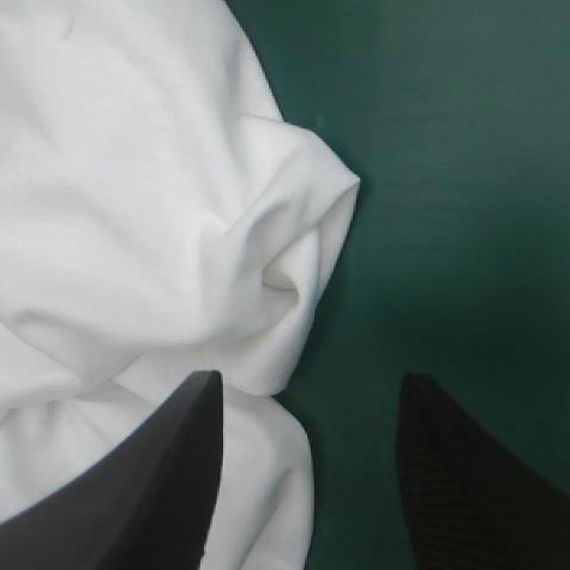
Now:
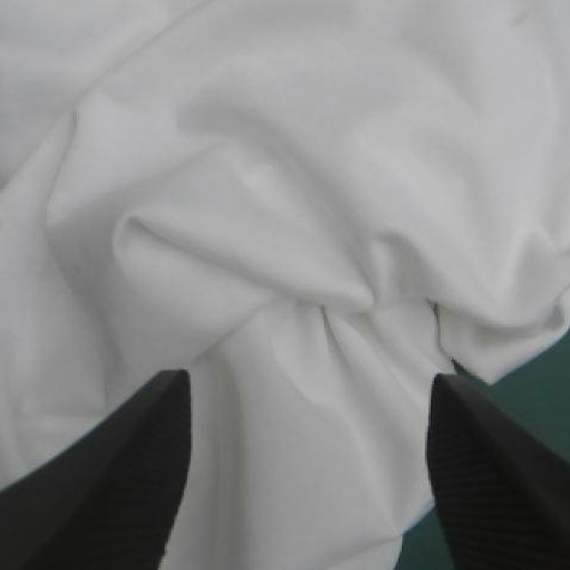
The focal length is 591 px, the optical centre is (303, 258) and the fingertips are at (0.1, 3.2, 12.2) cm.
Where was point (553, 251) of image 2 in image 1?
[225, 230]
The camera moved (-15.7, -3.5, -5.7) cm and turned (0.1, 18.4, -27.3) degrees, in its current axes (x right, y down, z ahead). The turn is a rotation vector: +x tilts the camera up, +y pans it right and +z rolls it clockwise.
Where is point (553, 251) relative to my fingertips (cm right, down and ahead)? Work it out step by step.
In image 1: (225, 230)
Lens distortion: small
Without the rotation = (225, 230) rotated by (-0.1, -18.4, 27.3) degrees = (48, 145)
Disparity in x = 48 - 553 = -505 px
Pixels from centre = 48 - 303 = -255 px
Depth = (focal length · move right - pixels from centre · move ahead) / disparity = (591 · (-15.7) - (-255) · (-5.7)) / (-505) = (-9278.7 - 1453.5) / (-505) = -10732.2 / (-505) = 21.3 cm
Right of the camera = (x - centre x) · depth / focal length = (553 - 303) · 21.3 / 591 = 9.0 cm
Down from the camera = (y - centre y) · depth / focal length = (251 - 258) · 21.3 / 591 = -0.3 cm
Offset = (right, down, depth) - fingertips = (9.0, -0.3, 21.3) - (0.1, 3.2, 12.2) = (8.9, -3.5, 9.1) cm
Would the fingertips close on that exact spot? no
